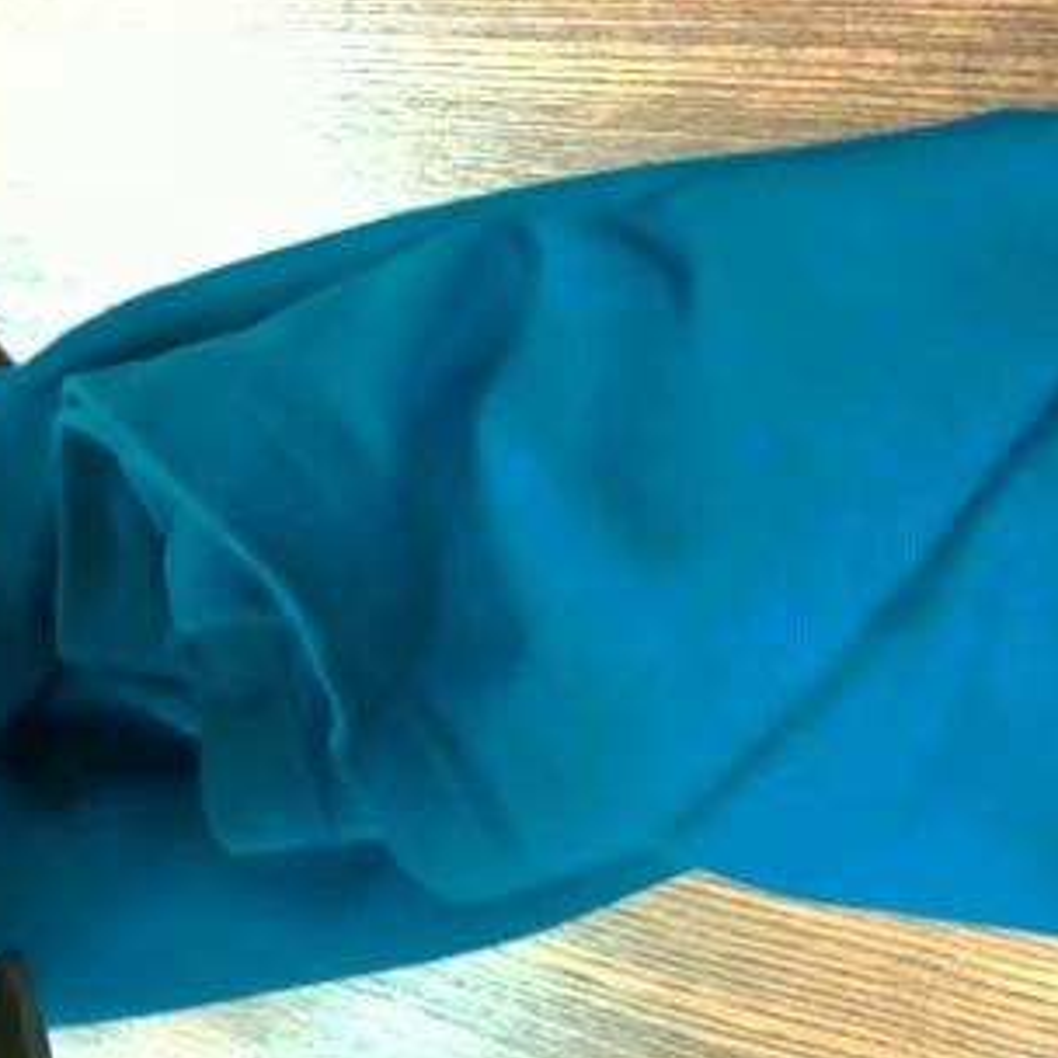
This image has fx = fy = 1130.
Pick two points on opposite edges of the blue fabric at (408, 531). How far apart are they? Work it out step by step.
Actual size ≈ 16.8 cm
Opposite edges: (389, 221), (435, 954)
Size in pixels = √((435 - 389)² + (954 - 221)²) = 734 px
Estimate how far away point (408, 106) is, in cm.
25.8
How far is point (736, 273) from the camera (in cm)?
19.8
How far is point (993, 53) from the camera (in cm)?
21.9
